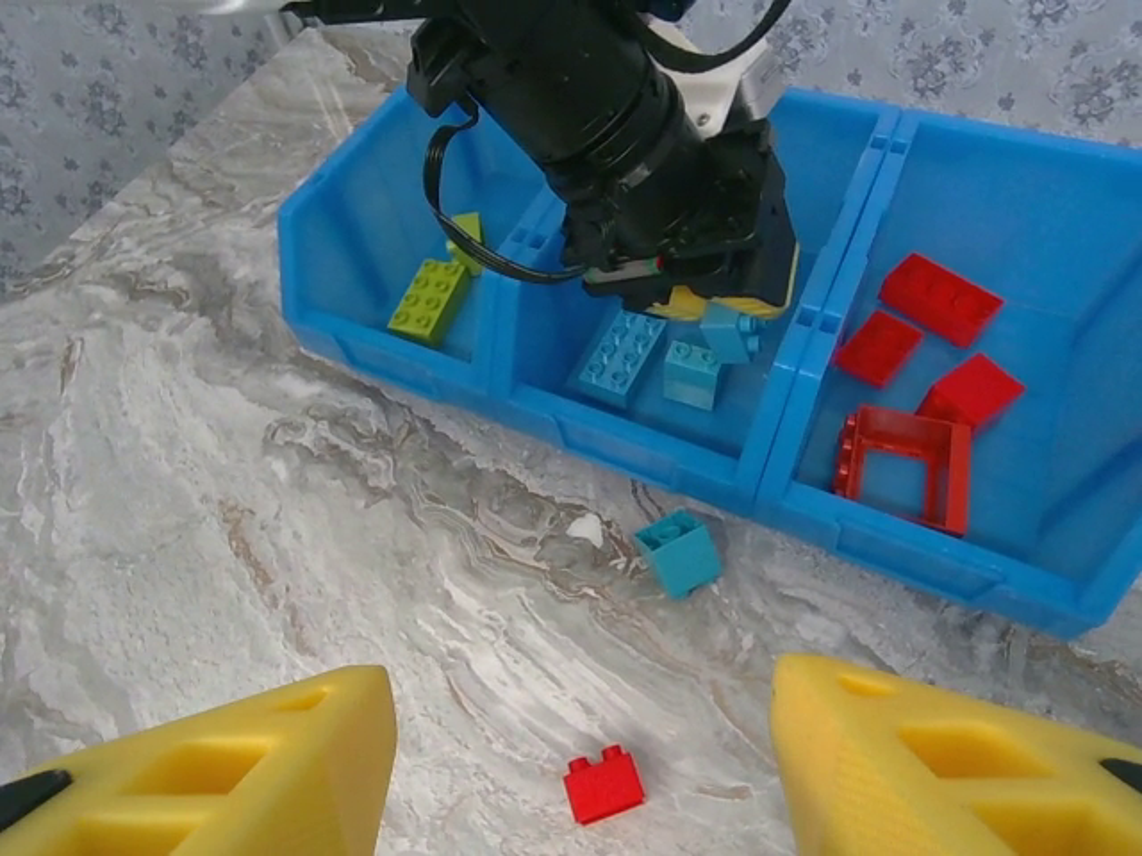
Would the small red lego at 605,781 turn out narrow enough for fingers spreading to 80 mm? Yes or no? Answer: Yes.
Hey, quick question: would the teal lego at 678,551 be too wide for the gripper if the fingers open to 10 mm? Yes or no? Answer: Yes.
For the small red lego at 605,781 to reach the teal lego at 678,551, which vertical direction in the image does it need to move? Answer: Up.
